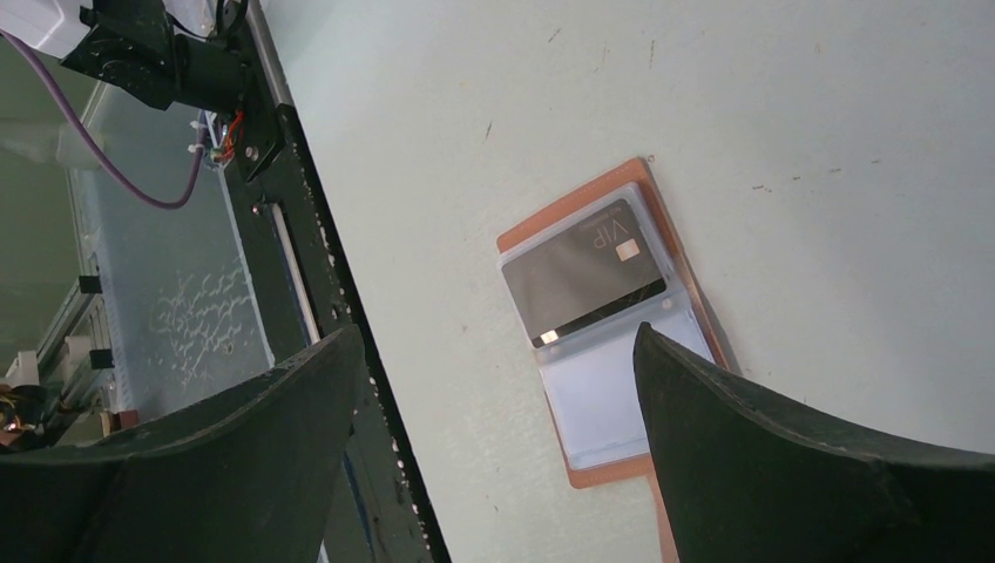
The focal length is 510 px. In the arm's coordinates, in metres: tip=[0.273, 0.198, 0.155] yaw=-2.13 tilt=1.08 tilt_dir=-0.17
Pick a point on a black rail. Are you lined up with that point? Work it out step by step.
Black rail: pixel (293, 235)
Going straight down, the gripper lands at: (656, 328)
Offset right in the picture ≈ -0.336 m
Offset up in the picture ≈ 0.081 m
Picture right, in the arm's axes = (cos(yaw), sin(yaw)) = (cos(-2.13), sin(-2.13)) = (-0.531, -0.848)
Picture up, in the arm's axes = (-sin(yaw), cos(yaw)) = (0.848, -0.531)
Move = offset right · picture right + offset up · picture up = -0.336 · (-0.531, -0.848) + 0.081 · (0.848, -0.531) = (0.247, 0.242) m
Goal = tip + move = (0.273, 0.198) + (0.247, 0.242) = (0.520, 0.440) m
Distance to move = √(0.247² + 0.242²) = 0.346 m
Lined up (within 0.02 m)? 0.346 ≥ 0.02, so no
